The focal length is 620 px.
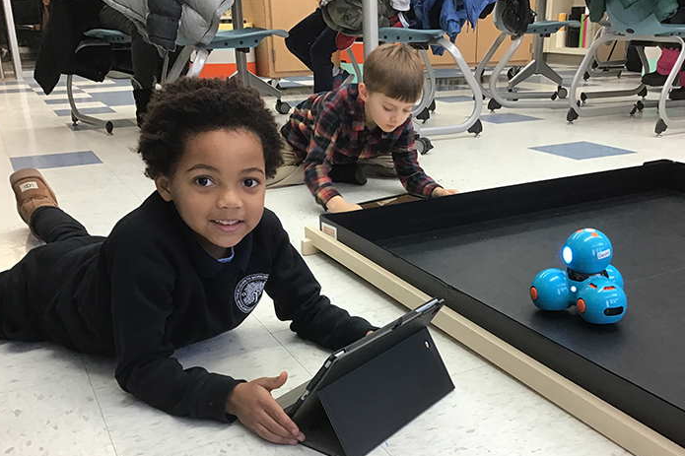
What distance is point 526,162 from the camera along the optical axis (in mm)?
2109

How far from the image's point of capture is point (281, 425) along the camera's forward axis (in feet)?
2.30

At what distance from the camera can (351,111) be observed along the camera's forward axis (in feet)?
5.17

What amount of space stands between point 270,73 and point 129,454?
4448 mm

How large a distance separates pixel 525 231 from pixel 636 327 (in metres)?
0.45

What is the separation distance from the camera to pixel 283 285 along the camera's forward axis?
90cm

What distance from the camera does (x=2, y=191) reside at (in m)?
1.82

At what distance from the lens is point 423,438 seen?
72 centimetres

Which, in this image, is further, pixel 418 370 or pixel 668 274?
pixel 668 274

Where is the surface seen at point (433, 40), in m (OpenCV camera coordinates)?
(0.36, -0.75, 2.48)

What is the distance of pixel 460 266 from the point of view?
1.14m

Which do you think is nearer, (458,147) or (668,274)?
(668,274)

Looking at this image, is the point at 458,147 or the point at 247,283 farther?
the point at 458,147

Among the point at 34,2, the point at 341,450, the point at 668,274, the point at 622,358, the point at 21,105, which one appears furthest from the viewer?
the point at 34,2

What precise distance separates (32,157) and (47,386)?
1.73 meters

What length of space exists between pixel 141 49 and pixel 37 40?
13.8 ft

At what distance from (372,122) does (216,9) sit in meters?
0.77

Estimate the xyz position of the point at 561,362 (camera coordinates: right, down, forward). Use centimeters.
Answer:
(28, 17, 78)

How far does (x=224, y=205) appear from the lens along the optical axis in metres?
0.71

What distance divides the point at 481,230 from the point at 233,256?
68cm

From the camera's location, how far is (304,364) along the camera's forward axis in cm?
89

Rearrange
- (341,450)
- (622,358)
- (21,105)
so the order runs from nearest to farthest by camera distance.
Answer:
(341,450)
(622,358)
(21,105)

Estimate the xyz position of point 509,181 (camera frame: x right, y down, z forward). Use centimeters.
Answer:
(49, -14, 184)
